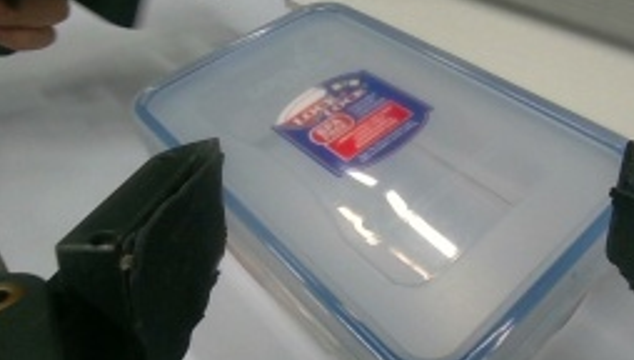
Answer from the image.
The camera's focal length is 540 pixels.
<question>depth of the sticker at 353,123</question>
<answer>21.9 centimeters</answer>
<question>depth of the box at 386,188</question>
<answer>19.4 centimeters</answer>
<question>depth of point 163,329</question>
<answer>7.3 centimeters</answer>
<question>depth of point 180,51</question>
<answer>40.4 centimeters</answer>
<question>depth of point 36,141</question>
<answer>35.2 centimeters</answer>
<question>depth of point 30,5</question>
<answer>29.5 centimeters</answer>
